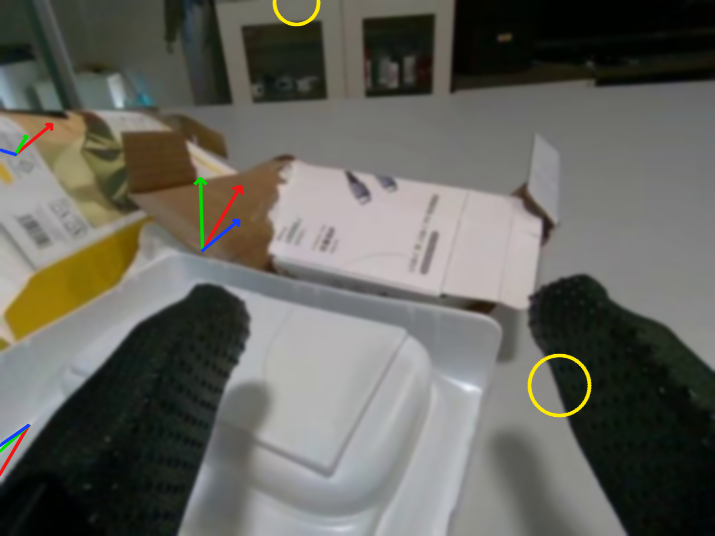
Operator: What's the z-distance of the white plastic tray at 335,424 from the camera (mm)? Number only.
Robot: 122
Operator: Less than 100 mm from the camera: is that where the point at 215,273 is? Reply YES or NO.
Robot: NO.
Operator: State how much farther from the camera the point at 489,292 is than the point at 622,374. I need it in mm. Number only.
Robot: 95
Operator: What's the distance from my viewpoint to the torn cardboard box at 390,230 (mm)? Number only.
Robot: 189
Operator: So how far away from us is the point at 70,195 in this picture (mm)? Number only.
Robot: 224
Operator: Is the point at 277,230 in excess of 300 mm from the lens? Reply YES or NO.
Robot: NO.
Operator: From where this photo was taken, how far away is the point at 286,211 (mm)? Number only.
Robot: 199
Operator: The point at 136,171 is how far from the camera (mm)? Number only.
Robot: 223
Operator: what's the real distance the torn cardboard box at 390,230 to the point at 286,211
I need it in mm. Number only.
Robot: 47
